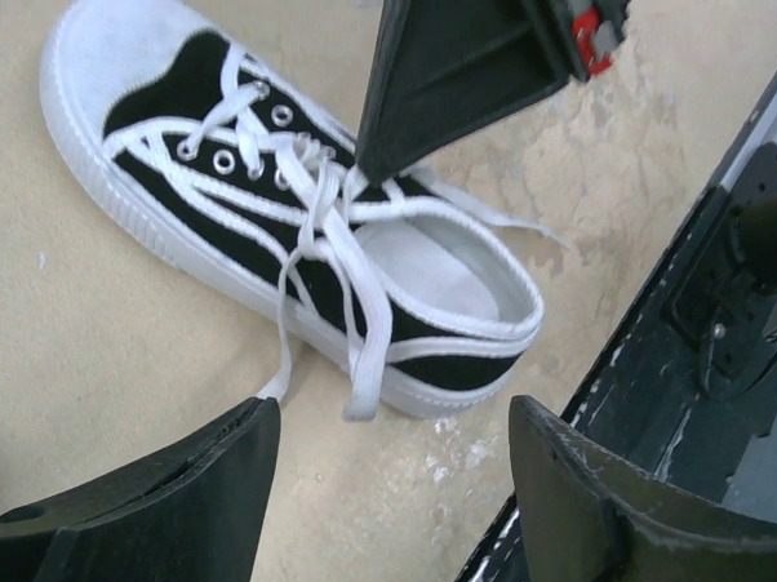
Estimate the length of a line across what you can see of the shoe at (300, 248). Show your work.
Physical span: about 22.7 cm
Edge pixels: (40, 87), (507, 377)
Apparent span = sqrt((507 - 40)^2 + (377 - 87)^2) = 550 px
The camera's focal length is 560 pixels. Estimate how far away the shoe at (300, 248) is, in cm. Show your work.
Depth = focal length * physical span / apparent span = 560 * 22.7 / 550 = 23.1 cm
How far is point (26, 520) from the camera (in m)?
0.068
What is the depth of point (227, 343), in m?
0.254
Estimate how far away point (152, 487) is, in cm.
8.4
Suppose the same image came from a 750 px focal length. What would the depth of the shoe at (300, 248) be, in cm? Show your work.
Depth = focal length * physical span / apparent span = 750 * 22.7 / 550 = 31.0 cm
